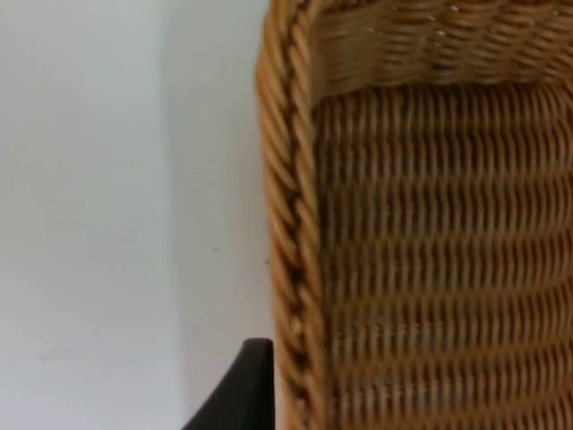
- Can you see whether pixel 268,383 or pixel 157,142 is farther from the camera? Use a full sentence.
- Looking at pixel 268,383 and pixel 157,142, the one further back is pixel 157,142.
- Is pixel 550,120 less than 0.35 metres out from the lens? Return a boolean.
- true
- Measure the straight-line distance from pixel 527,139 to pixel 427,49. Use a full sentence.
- The actual distance between pixel 527,139 and pixel 427,49 is close to 0.065 metres.
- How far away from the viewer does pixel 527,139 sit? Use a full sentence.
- As far as I can tell, pixel 527,139 is 0.242 metres from the camera.
